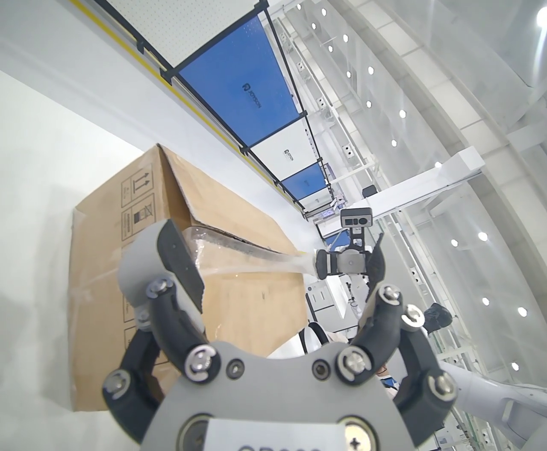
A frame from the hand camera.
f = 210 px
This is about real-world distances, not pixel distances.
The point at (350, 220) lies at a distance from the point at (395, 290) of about 37.5 cm.
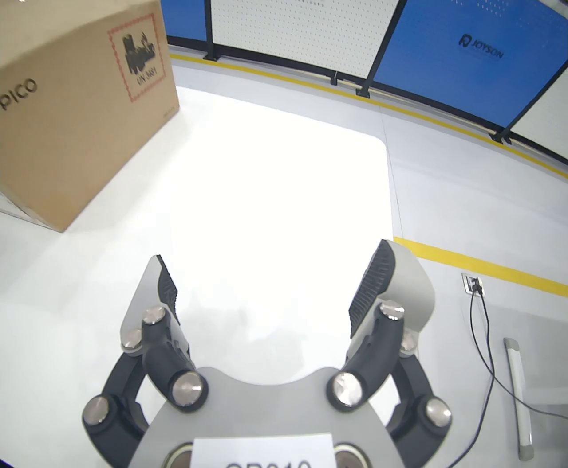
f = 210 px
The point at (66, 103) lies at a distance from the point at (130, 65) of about 10.5 cm.
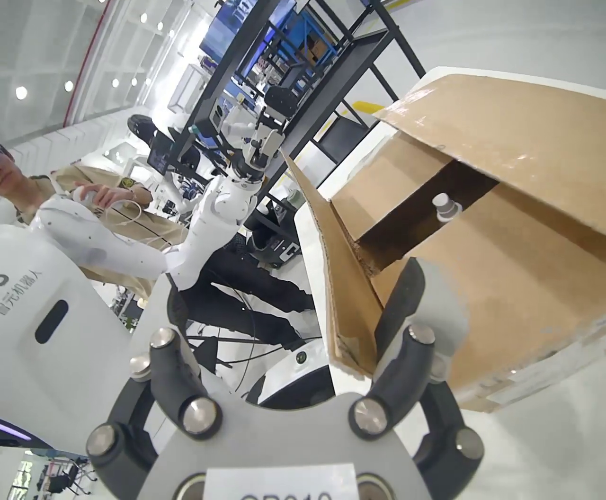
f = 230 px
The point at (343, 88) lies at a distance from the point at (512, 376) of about 90.8 cm.
